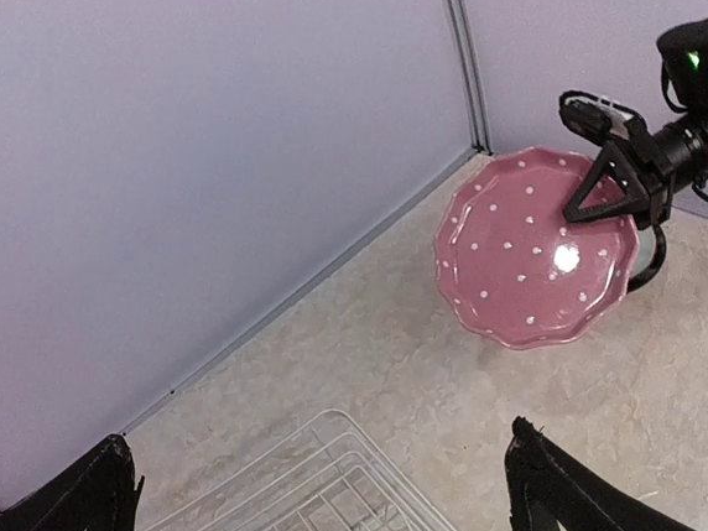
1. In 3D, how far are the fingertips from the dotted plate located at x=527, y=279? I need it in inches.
12.7
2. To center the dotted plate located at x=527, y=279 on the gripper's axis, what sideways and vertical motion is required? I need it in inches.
right 7.5, down 3.8
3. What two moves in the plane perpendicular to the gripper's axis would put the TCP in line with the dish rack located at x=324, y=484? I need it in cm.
right 1.2, down 33.9
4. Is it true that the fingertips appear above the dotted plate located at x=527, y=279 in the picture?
no
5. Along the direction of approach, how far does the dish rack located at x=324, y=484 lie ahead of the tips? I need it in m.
0.208
